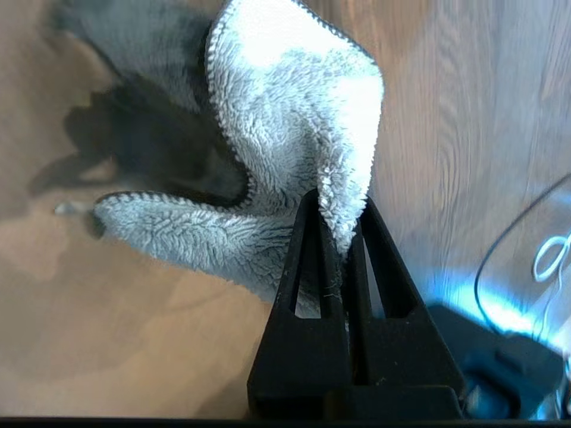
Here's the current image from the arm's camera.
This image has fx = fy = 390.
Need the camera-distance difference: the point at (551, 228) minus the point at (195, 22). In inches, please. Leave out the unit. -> 23
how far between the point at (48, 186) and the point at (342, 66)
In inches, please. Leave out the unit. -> 9
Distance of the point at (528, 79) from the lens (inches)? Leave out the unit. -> 22
